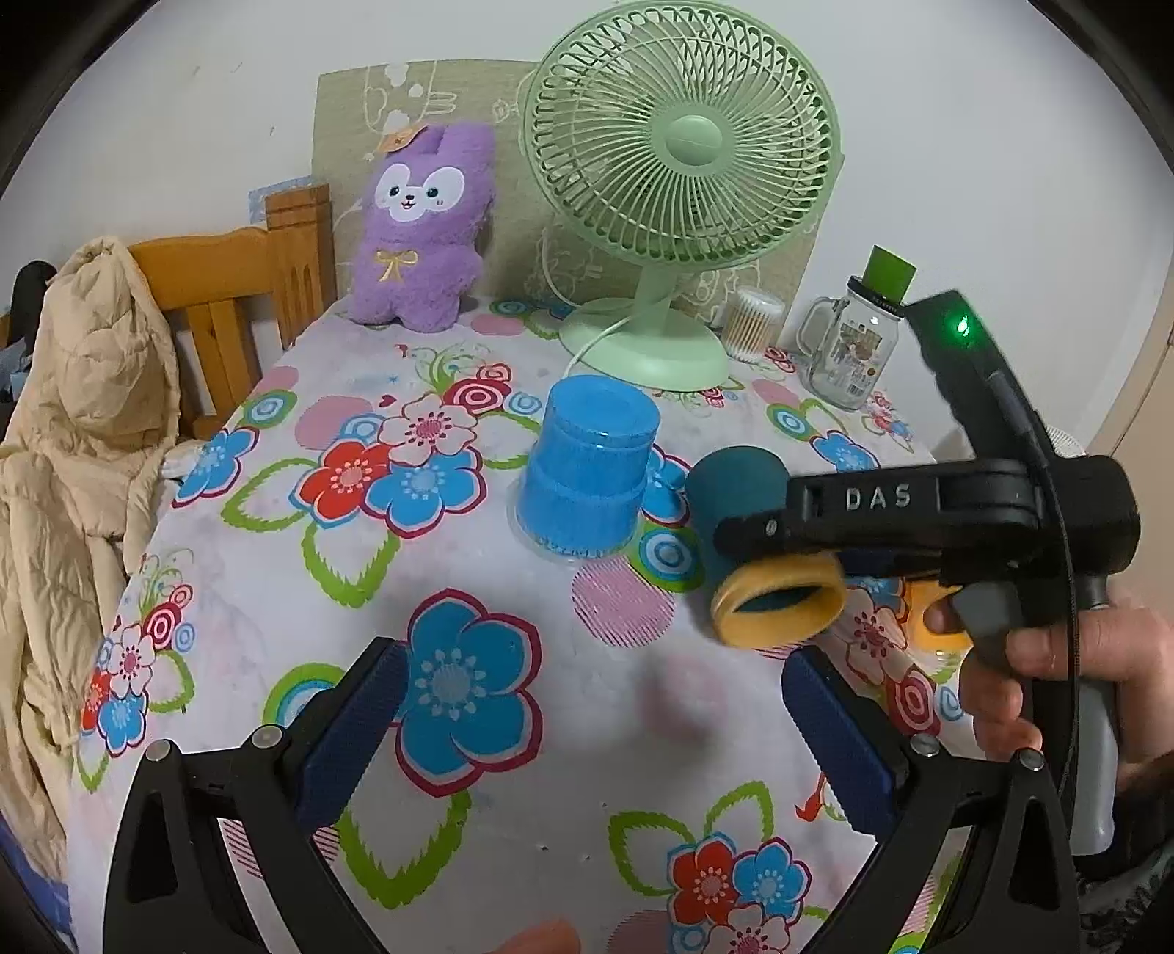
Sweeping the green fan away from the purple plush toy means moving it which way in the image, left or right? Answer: Right
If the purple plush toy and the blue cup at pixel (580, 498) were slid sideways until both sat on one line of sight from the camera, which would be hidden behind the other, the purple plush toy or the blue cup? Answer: The purple plush toy
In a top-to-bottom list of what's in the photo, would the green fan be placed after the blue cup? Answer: No
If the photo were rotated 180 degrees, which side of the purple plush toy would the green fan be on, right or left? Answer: Left
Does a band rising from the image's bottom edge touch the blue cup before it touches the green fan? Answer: Yes
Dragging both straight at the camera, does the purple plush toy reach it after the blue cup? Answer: Yes
